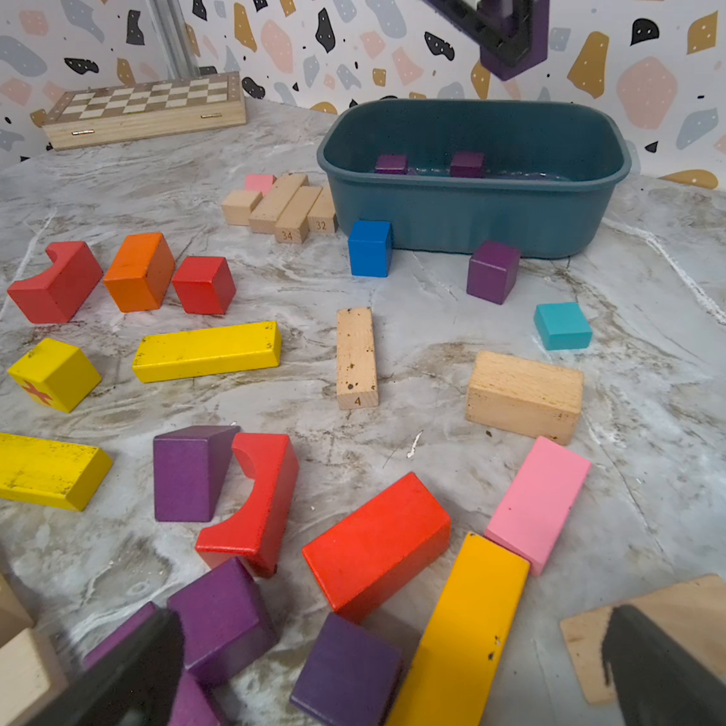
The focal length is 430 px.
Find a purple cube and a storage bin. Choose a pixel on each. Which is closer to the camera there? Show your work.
Purple cube: pixel (351, 671), depth ≈ 15.4 cm
Storage bin: pixel (553, 146), depth ≈ 42.0 cm
Depths: 15.4 < 42.0
Closer to the camera: purple cube
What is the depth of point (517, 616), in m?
0.187
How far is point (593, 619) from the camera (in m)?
0.179
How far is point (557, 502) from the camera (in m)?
0.205
